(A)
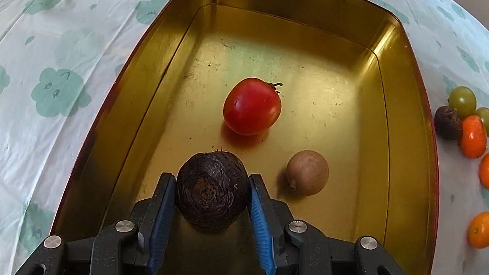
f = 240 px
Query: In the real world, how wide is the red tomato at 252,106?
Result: Around 3.3 cm across.
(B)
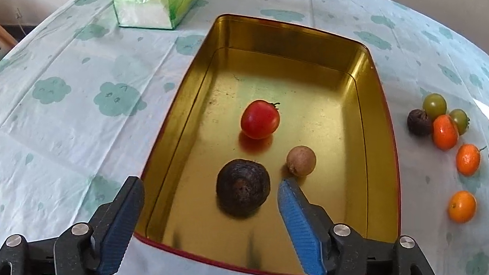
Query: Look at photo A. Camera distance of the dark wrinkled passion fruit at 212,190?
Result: Its depth is about 10.8 cm.
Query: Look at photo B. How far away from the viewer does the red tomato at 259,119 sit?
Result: Depth: 19.8 cm.
